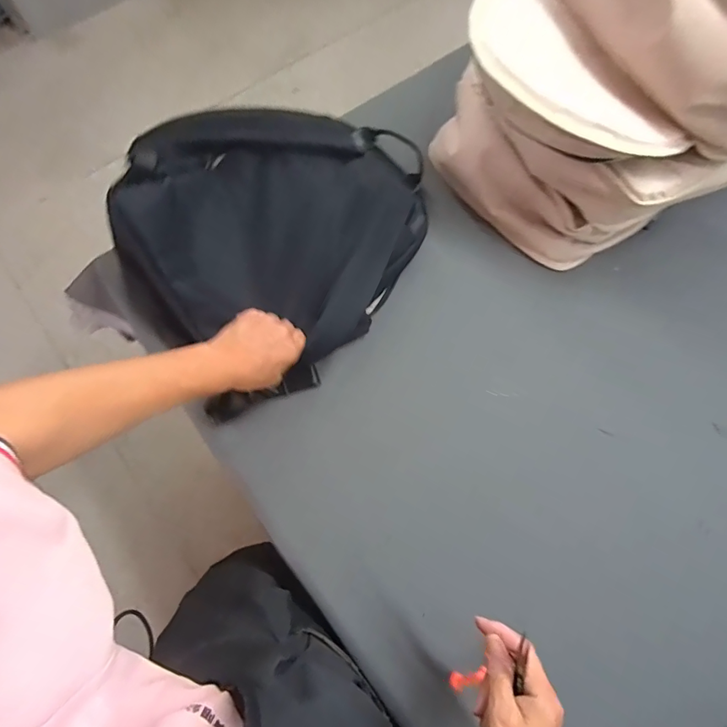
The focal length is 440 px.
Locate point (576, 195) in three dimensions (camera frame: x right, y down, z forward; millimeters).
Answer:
(252, -197, 530)

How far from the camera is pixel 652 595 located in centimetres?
65.8

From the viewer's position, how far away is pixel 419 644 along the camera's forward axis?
1.504ft

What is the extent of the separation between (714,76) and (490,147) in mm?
233

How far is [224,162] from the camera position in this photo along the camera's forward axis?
0.59 metres

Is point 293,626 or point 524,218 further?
point 524,218

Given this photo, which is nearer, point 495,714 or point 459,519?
point 495,714

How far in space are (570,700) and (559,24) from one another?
0.89 meters

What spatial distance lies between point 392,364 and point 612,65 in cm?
38.1

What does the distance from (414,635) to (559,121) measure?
1.825 ft

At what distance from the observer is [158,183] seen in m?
0.55

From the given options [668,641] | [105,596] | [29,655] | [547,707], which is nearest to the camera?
[29,655]

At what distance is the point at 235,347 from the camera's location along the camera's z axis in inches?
16.78

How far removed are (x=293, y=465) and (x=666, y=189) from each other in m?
0.51

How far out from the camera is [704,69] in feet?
1.25

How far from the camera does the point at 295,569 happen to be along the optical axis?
0.50 metres

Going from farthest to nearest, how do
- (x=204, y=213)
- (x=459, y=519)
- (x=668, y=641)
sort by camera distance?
(x=668, y=641)
(x=204, y=213)
(x=459, y=519)

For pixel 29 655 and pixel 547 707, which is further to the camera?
pixel 547 707

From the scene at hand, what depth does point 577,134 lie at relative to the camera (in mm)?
447

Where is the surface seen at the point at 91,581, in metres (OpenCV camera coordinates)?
(-0.157, 0.126, 0.243)

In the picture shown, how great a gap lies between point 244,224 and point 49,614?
474 millimetres

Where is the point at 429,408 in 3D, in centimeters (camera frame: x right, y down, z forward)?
(8.2, 5.8, 54.0)

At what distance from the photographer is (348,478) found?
53.2cm
